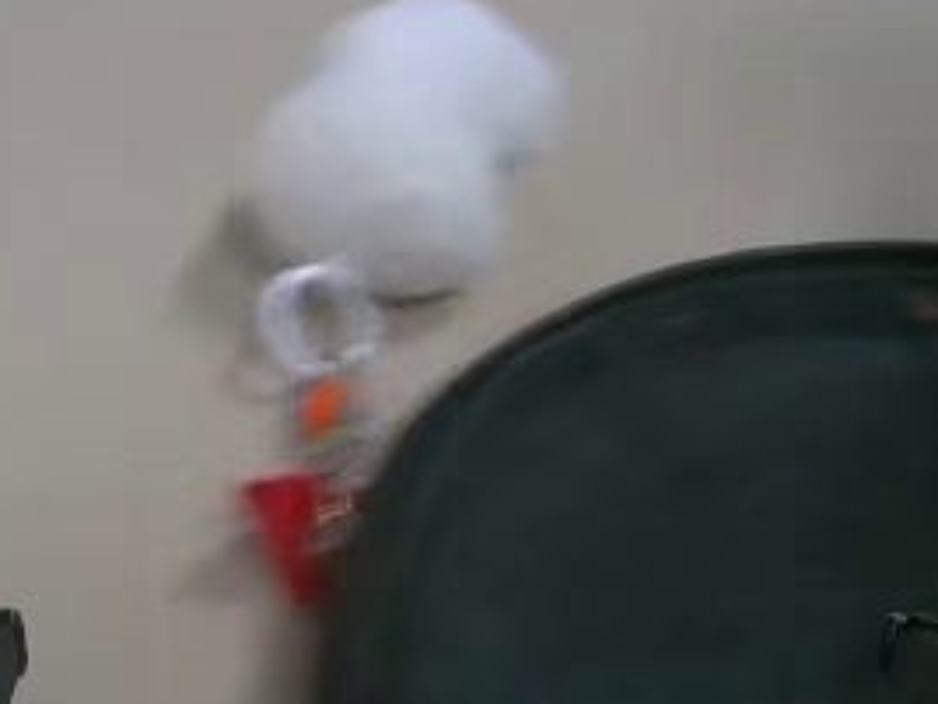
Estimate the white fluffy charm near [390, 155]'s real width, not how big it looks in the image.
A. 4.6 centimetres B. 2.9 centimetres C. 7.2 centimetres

A.

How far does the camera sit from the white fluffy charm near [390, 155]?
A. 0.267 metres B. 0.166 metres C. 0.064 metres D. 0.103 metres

A.

